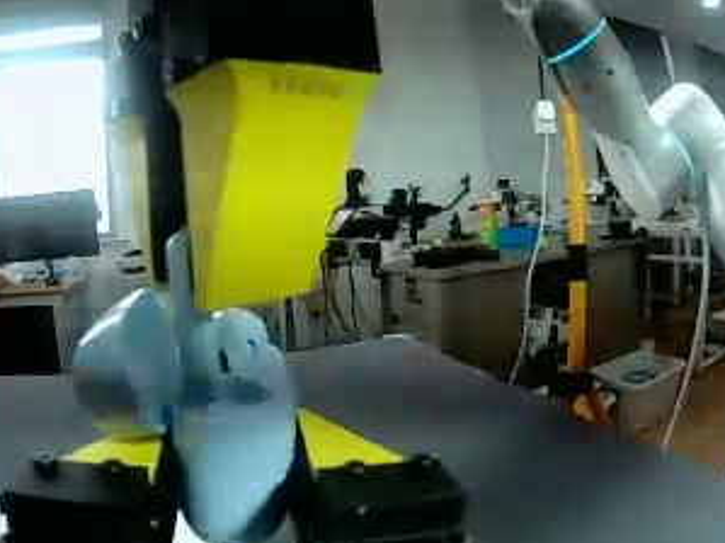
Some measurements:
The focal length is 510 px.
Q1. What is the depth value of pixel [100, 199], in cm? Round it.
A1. I'd estimate 253 cm.

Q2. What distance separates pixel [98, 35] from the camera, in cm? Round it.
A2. Depth: 242 cm.

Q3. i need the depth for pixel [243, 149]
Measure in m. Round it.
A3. Close to 0.06 m.

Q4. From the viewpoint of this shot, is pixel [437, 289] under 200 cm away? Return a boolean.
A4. True

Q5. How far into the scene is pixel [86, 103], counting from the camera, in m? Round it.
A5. Roughly 2.47 m from the viewpoint.

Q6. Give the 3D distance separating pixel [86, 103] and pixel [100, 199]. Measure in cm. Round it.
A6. roughly 59 cm

